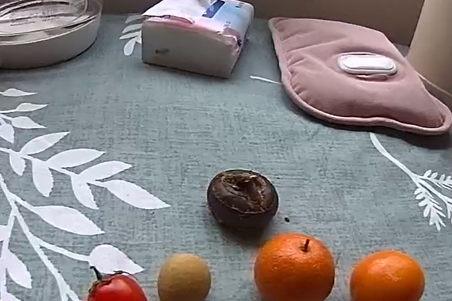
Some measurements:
**Question:** Pulled directly away from the camera, would the tissue pack lead the way ahead of the dark wrinkled fruit seen at <242, 199>?
**Answer:** yes

**Question:** A scan reads the image's pixels row by row starting from the bottom. Which does it reach first, the dark wrinkled fruit seen at <242, 199> or the small tan fruit seen at <184, 281>?
**Answer:** the small tan fruit

